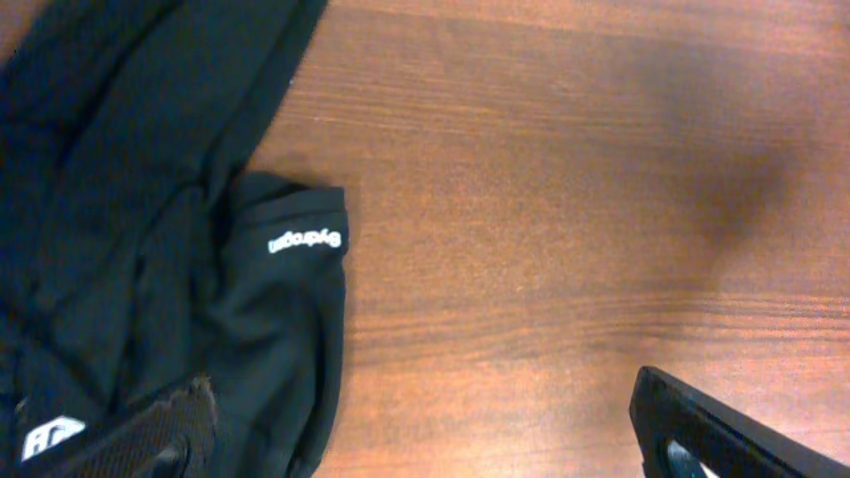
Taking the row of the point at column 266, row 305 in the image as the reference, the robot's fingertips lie below it.
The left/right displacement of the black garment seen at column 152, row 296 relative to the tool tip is 6 inches left.
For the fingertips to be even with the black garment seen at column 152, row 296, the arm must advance 5 inches.
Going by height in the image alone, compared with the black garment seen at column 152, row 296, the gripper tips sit lower.
